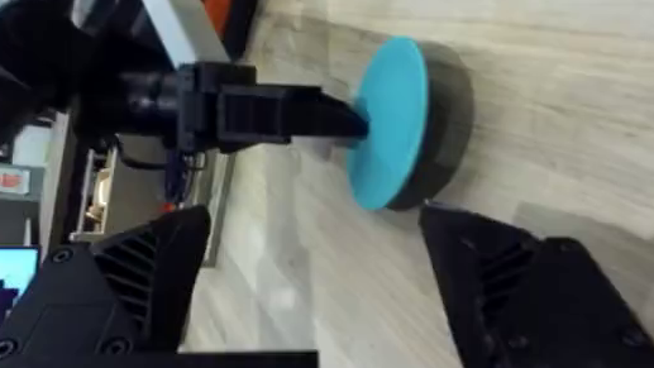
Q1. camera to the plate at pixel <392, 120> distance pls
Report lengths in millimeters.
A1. 299 mm.

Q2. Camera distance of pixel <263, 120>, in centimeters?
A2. 31.1 cm.

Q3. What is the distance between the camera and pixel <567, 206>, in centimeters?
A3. 22.1 cm.

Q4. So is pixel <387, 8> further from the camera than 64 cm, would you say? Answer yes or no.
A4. No.

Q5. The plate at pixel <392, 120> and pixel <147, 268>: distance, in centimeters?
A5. 19.1 cm.

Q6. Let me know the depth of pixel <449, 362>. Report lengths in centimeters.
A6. 26.7 cm.

